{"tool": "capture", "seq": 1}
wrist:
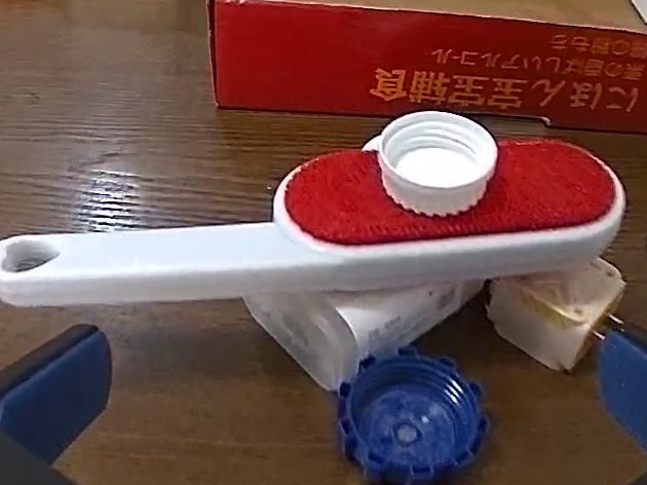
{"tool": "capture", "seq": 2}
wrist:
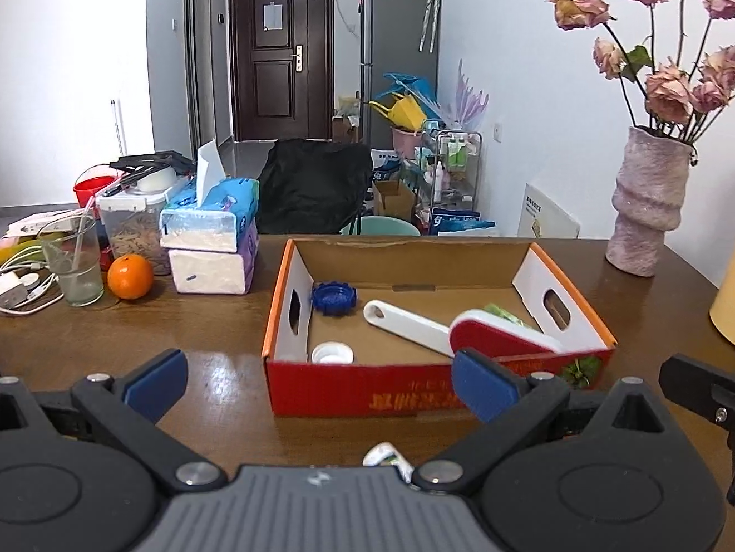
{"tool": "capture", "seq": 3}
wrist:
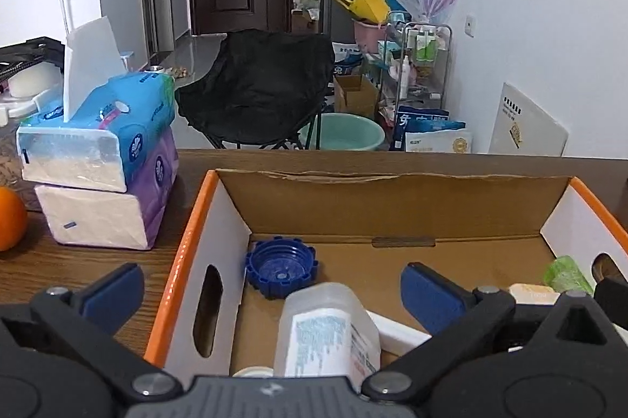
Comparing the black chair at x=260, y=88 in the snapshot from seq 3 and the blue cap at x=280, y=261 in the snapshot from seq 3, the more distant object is the black chair.
